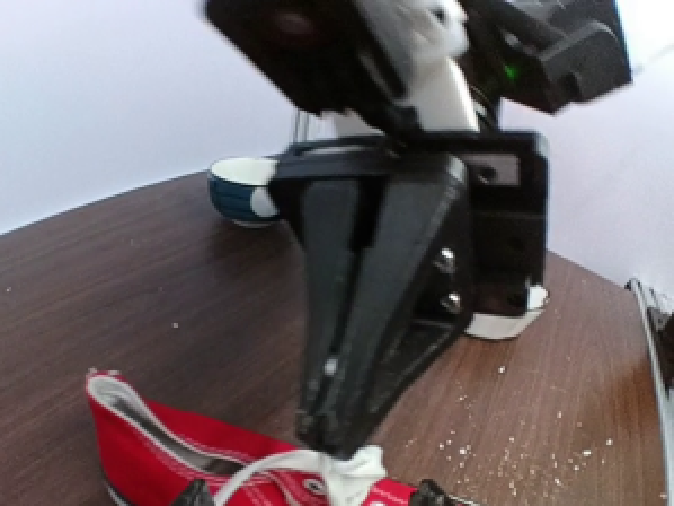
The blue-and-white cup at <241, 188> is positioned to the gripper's left.
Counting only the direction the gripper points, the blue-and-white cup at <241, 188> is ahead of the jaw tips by 13.9 inches.
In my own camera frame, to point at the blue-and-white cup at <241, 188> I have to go up.
